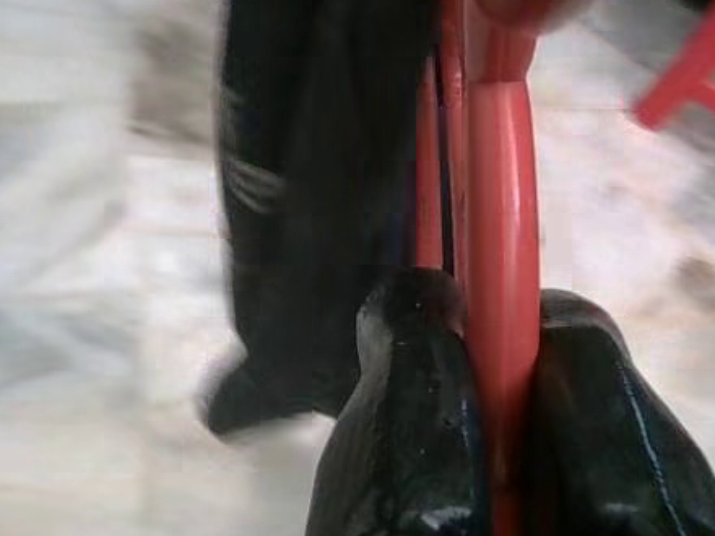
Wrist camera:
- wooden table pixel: not in the image
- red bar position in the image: 502,384
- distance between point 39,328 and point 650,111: 0.97 metres
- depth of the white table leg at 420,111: white table leg not visible
